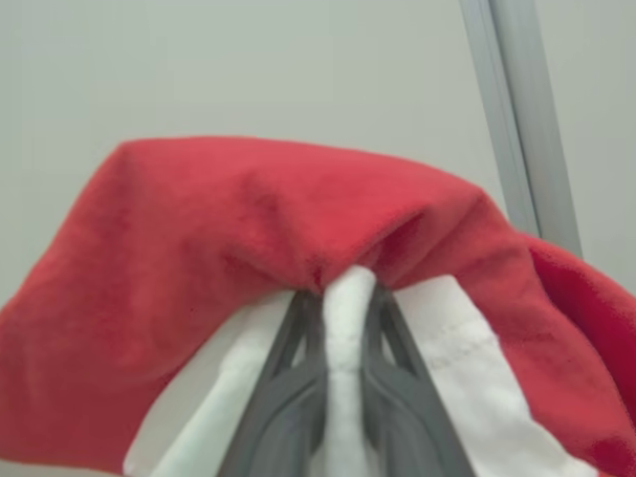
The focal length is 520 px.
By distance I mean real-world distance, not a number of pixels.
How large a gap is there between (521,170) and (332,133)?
0.190 m

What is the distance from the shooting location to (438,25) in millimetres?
493

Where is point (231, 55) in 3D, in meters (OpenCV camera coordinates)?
(-0.079, -0.168, 0.487)

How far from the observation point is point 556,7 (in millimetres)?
484

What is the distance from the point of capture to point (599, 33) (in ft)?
1.592

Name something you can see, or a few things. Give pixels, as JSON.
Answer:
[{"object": "red garment", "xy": [189, 248]}]

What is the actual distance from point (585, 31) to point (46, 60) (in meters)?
0.503

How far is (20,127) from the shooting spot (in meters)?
0.483

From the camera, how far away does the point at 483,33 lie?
496mm

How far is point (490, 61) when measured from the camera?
0.497 metres

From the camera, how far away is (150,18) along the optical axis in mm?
483

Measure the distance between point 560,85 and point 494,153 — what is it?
0.301 feet

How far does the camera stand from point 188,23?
1.590 feet

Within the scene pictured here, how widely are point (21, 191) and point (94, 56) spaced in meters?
0.140

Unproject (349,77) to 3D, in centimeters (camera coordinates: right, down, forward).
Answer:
(3.0, -15.2, 49.2)
